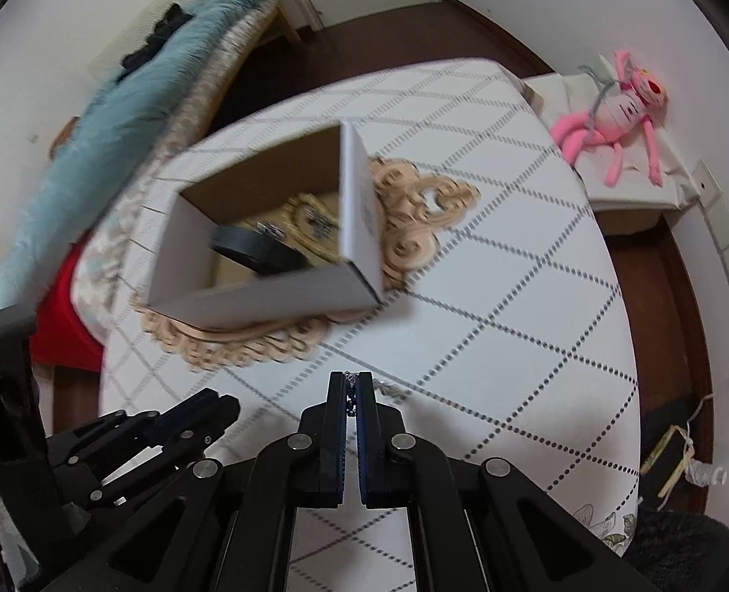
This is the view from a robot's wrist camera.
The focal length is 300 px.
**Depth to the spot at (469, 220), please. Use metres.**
It's roughly 0.212 metres from the lens.

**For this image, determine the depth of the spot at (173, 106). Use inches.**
Roughly 19.4 inches from the viewpoint.

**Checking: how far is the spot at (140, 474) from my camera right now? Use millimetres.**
86 millimetres, roughly.

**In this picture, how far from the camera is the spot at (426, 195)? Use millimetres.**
Somewhere near 231 millimetres.

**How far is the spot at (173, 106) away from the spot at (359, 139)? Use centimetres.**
60.7 centimetres

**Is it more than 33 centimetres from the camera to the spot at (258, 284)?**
no

